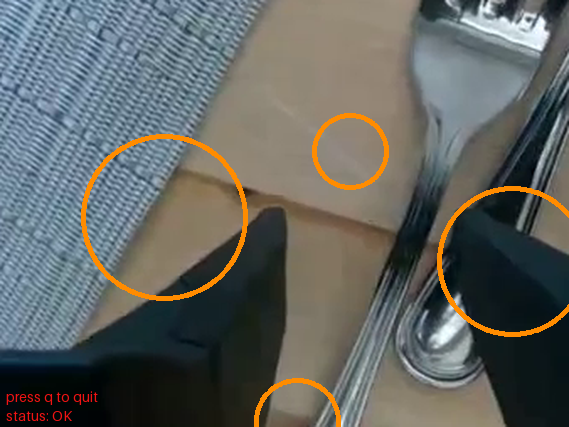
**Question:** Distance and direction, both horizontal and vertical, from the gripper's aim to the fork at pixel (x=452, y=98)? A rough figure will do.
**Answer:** 12 mm to the right and 27 mm up

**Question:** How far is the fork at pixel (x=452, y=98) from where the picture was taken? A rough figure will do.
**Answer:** around 107 mm

